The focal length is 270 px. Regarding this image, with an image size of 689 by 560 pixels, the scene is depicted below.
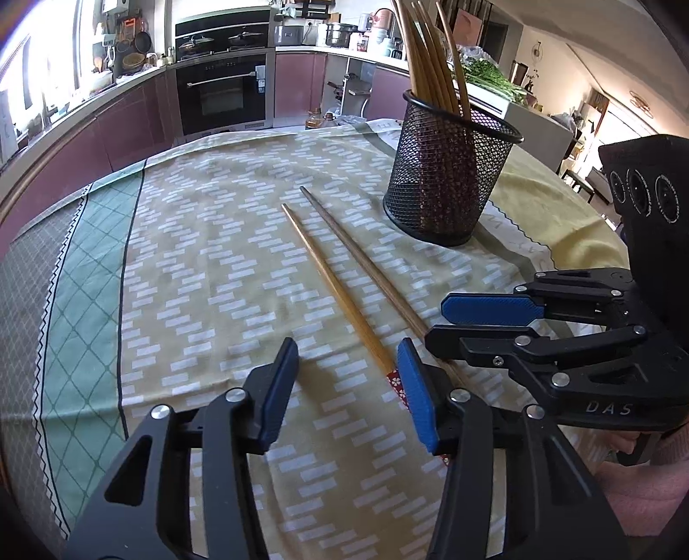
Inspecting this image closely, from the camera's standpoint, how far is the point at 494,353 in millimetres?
92

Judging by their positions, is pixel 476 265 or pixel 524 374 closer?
pixel 524 374

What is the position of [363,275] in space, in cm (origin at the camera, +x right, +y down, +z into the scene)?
(1.0, -0.2, 16.4)

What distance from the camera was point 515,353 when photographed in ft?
0.281

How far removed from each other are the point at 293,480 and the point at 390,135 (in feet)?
1.224

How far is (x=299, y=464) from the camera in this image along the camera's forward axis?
0.306ft

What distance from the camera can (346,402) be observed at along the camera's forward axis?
115mm

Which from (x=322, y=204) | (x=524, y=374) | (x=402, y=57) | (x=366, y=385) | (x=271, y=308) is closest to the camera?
(x=524, y=374)

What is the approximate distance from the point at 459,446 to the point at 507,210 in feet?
0.887

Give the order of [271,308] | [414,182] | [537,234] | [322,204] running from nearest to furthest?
[271,308] → [414,182] → [322,204] → [537,234]

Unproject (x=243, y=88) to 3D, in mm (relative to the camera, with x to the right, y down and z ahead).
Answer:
(-867, -1592, 1674)

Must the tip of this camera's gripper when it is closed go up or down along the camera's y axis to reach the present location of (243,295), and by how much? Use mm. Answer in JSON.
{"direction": "up", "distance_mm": 25}

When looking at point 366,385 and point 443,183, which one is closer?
point 366,385

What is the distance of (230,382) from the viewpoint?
4.41 inches

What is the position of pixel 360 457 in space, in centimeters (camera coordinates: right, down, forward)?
(0.6, 8.0, 9.9)

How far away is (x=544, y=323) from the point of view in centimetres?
15.5

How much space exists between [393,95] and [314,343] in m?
1.303

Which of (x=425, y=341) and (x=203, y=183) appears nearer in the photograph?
(x=425, y=341)

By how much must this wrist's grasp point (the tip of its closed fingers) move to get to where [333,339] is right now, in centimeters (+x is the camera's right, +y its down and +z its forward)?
(-0.7, -0.3, 0.4)

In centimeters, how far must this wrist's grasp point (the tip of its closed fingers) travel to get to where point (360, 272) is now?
5.3

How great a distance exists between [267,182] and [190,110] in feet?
7.492

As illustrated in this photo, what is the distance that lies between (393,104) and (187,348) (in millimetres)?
1317

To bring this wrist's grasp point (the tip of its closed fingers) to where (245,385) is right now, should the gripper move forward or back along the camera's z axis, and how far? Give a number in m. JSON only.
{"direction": "back", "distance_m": 0.044}

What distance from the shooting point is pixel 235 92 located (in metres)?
1.678

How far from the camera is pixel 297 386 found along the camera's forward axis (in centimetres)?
11.7

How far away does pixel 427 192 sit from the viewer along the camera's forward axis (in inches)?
6.72

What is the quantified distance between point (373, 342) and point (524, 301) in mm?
86
